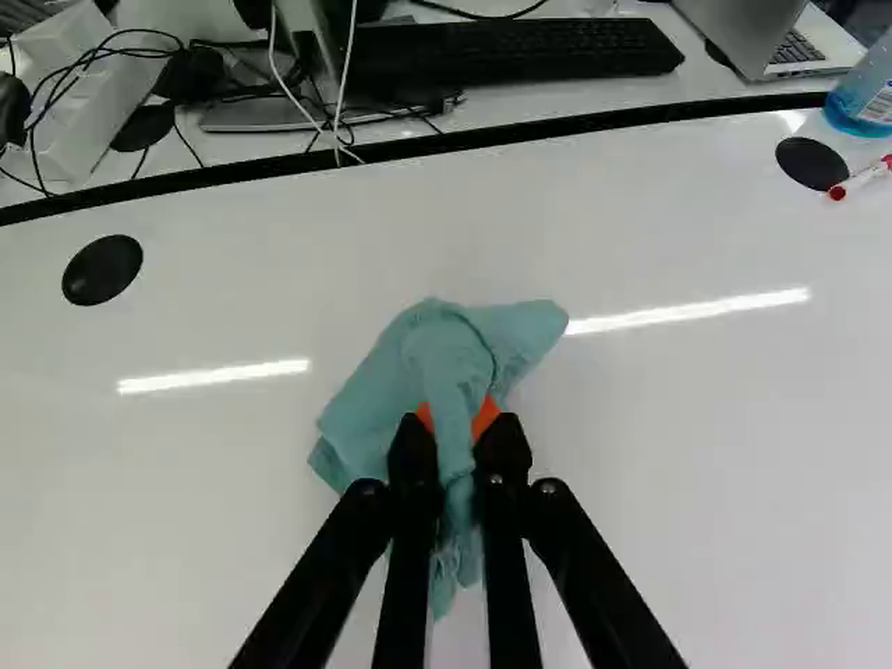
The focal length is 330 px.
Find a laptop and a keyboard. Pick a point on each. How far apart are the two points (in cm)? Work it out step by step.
Laptop: at (767, 36), depth ≈ 38.3 cm
Keyboard: at (514, 50), depth ≈ 41.8 cm
Difference in the image plane ≈ 30.7 cm
Depth difference = 41.8 - 38.3 = 3.5 cm
Total distance = √(difference in the image plane² + depth difference²) = √(30.7² + 3.5²) = 30.9 cm
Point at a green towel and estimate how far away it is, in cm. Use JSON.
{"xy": [450, 377], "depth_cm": 15.2}
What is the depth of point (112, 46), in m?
0.41
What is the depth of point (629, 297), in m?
0.33
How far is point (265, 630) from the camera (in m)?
0.08
